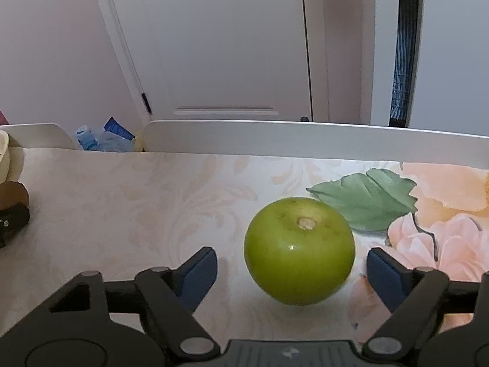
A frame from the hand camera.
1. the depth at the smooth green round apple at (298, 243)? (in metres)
0.137
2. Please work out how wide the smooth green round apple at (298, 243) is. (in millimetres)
52
